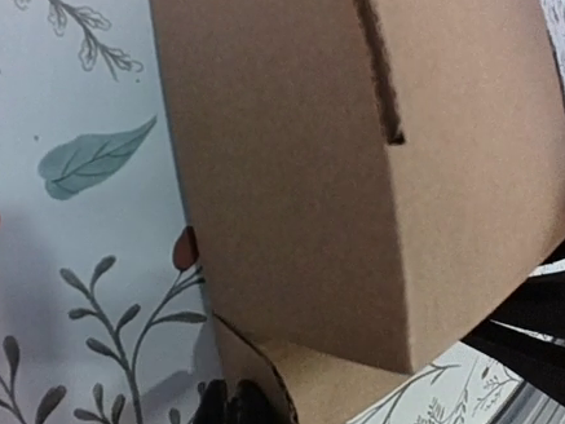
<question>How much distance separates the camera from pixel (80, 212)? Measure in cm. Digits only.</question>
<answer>9</answer>
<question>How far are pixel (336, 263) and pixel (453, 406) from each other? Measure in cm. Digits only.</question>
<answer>17</answer>
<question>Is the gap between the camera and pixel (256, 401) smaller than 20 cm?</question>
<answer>Yes</answer>
